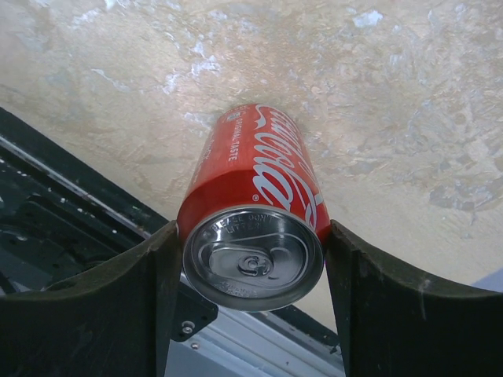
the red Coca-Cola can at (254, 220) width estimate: 2.5 in
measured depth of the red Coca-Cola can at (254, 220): 4.6 in
